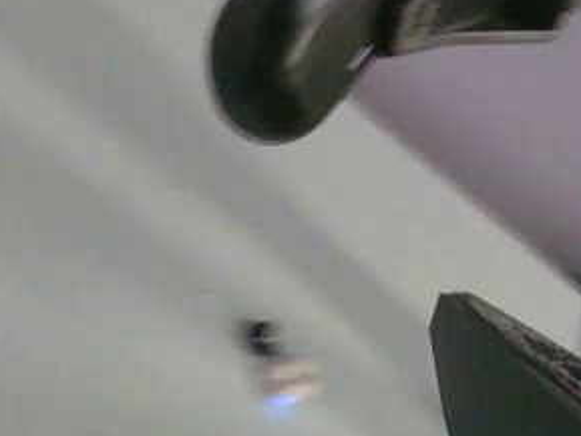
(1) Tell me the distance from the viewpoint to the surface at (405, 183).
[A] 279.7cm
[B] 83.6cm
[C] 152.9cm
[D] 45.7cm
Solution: B
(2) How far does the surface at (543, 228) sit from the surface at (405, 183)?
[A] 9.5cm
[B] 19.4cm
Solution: B
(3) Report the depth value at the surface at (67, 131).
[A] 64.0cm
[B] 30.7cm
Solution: A
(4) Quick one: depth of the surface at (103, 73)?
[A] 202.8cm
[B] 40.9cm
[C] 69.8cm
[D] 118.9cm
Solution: C
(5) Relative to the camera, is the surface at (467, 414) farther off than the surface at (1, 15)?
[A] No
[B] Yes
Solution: A
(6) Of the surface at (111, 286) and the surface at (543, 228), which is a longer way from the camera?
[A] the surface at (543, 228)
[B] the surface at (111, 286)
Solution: A
